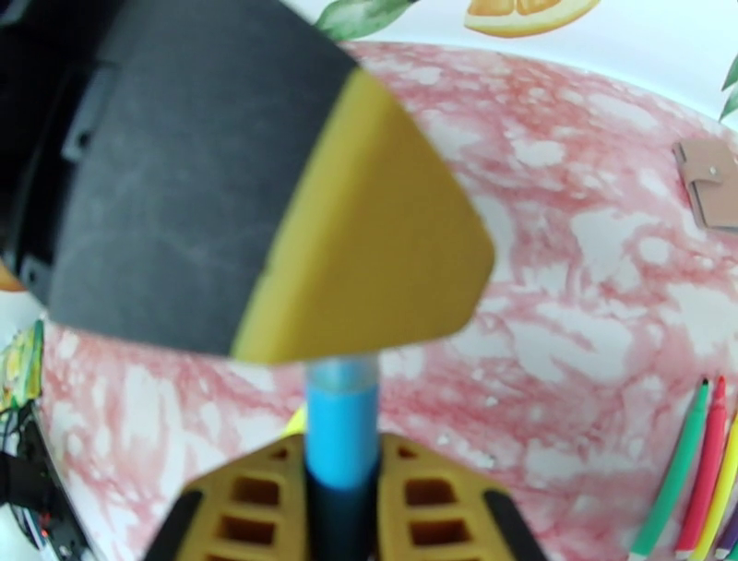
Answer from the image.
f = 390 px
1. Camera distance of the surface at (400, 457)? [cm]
Approx. 7.5 centimeters
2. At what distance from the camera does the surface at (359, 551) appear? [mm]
Approx. 65 millimeters
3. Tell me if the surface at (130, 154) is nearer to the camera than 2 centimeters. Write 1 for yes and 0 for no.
0
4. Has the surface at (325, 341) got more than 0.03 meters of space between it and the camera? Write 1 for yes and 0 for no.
1
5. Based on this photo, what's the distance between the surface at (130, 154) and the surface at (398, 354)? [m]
Approx. 0.227 meters
